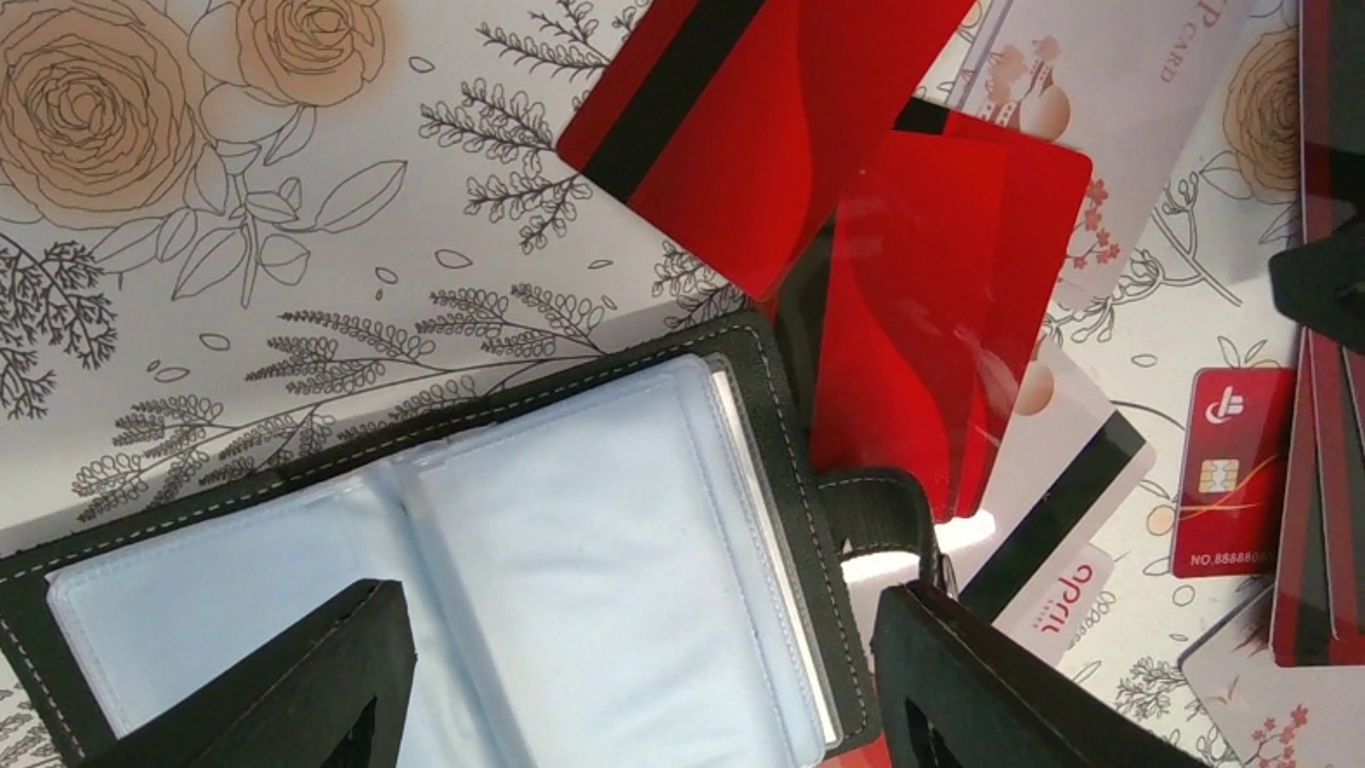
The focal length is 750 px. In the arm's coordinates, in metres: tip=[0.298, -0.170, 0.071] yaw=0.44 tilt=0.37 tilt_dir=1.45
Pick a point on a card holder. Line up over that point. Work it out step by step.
Card holder: pixel (585, 515)
Spot straight below the gripper: (593, 494)
Error right in the picture ≈ -0.002 m
Error up in the picture ≈ -0.005 m
Picture right, in the arm's axes = (cos(yaw), sin(yaw)) = (cos(0.44), sin(0.44)) = (0.905, 0.426)
Picture up, in the arm's axes = (-sin(yaw), cos(yaw)) = (-0.426, 0.905)
Move = error right · picture right + error up · picture up = -0.002 · (0.905, 0.426) + (-0.005) · (-0.426, 0.905) = (0.000, -0.005) m
Target = tip + move = (0.298, -0.170) + (0.000, -0.005) = (0.298, -0.175) m
Distance to move = √(0.000² + (-0.005)²) = 0.005 m
Already lined up (within 0.02 m)? 0.005 < 0.02, so yes
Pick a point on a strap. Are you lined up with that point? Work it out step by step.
Strap: pixel (876, 507)
Spot straight below the gripper: (593, 494)
Error right in the picture ≈ 0.062 m
Error up in the picture ≈ -0.009 m
Picture right, in the arm's axes = (cos(yaw), sin(yaw)) = (cos(0.44), sin(0.44)) = (0.905, 0.426)
Picture up, in the arm's axes = (-sin(yaw), cos(yaw)) = (-0.426, 0.905)
Move = error right · picture right + error up · picture up = 0.062 · (0.905, 0.426) + (-0.009) · (-0.426, 0.905) = (0.060, 0.018) m
Target = tip + move = (0.298, -0.170) + (0.060, 0.018) = (0.358, -0.152) m
Distance to move = √(0.060² + 0.018²) = 0.063 m
Lined up (within 0.02 m)? 0.063 ≥ 0.02, so no
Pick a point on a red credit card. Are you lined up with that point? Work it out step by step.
Red credit card: pixel (1234, 465)
Spot straight below the gripper: (593, 494)
Error right in the picture ≈ 0.164 m
Error up in the picture ≈ -0.009 m (as if seen from straight overhead; perspective puts the point's pixel above the landing spot)
Picture right, in the arm's axes = (cos(yaw), sin(yaw)) = (cos(0.44), sin(0.44)) = (0.905, 0.426)
Picture up, in the arm's axes = (-sin(yaw), cos(yaw)) = (-0.426, 0.905)
Move = error right · picture right + error up · picture up = 0.164 · (0.905, 0.426) + (-0.009) · (-0.426, 0.905) = (0.152, 0.062) m
Target = tip + move = (0.298, -0.170) + (0.152, 0.062) = (0.450, -0.108) m
Distance to move = √(0.152² + 0.062²) = 0.164 m
Lined up (within 0.02 m)? 0.164 ≥ 0.02, so no
